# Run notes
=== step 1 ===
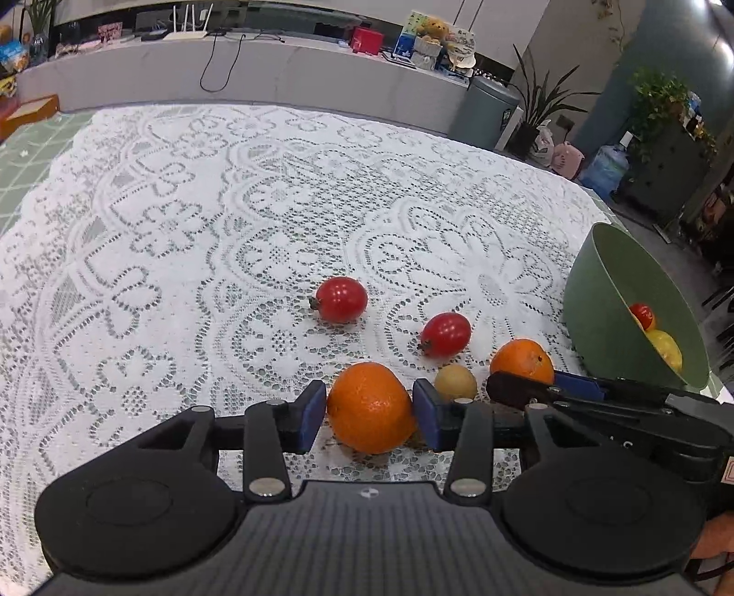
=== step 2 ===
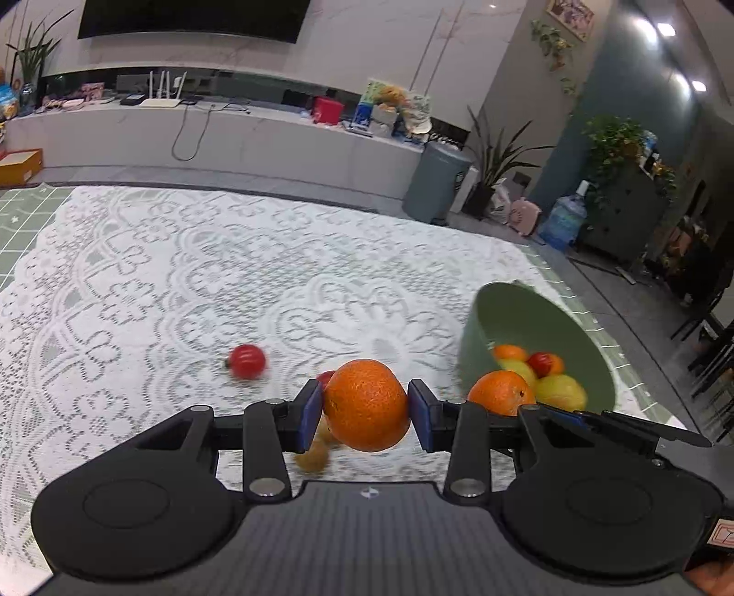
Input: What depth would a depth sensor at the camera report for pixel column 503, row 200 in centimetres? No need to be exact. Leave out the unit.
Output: 213
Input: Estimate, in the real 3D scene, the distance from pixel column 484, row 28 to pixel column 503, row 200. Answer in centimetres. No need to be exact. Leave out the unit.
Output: 119
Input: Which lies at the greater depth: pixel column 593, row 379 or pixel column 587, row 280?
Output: pixel column 587, row 280
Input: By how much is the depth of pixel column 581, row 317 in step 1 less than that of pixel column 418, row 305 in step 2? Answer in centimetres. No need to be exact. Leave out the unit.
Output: 19
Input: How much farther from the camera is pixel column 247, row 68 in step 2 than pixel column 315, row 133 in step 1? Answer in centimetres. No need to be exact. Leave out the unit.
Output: 100
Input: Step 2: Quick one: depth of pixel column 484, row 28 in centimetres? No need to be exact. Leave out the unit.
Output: 146
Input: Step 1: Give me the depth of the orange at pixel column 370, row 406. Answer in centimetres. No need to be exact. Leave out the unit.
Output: 14
